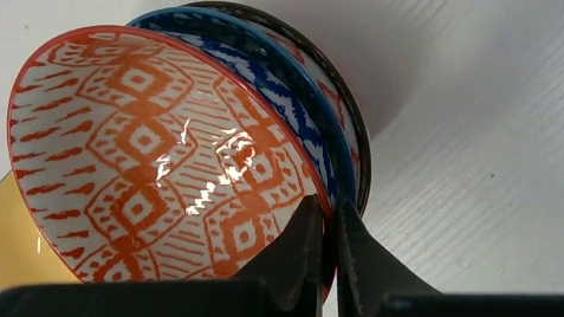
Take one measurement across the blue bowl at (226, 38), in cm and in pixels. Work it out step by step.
Physical span ~ 7.7 cm
Edge pixels: (172, 7), (352, 165)
Apparent span = sqrt((352 - 172)**2 + (165 - 7)**2) = 240 px
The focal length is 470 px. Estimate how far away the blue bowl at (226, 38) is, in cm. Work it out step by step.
Depth = focal length * physical span / apparent span = 470 * 7.7 / 240 = 15.1 cm
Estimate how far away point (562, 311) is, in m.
0.03
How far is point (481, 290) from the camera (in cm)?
23.3
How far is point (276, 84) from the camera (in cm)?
13.4
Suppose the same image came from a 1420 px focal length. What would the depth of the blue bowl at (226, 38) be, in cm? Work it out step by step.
Depth = focal length * physical span / apparent span = 1420 * 7.7 / 240 = 45.6 cm
